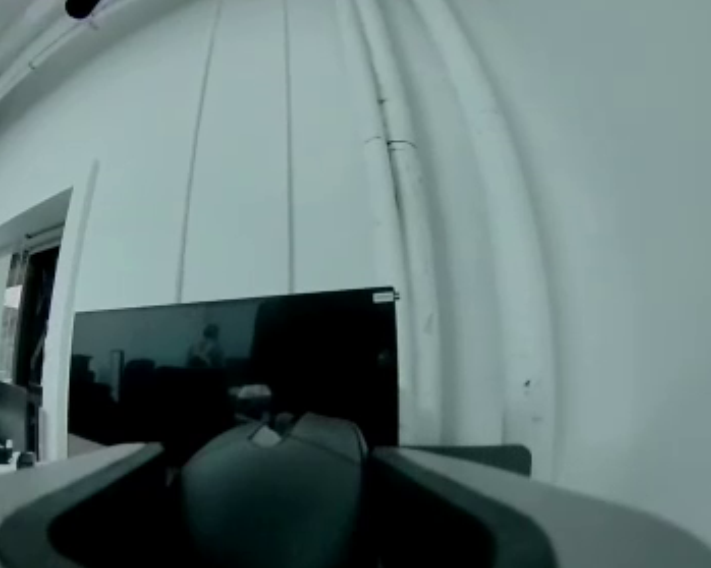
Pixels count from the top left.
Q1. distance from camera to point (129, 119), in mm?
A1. Somewhere near 876 mm.

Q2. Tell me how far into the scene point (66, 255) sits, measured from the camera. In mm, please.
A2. Maybe 748 mm.

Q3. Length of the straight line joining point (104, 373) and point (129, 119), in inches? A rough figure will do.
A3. They're about 39 in apart.

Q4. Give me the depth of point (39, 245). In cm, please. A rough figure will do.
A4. The depth is 104 cm.

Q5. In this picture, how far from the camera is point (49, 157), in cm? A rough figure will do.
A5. It's roughly 94 cm from the lens.

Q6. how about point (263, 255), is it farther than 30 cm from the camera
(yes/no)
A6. Yes.

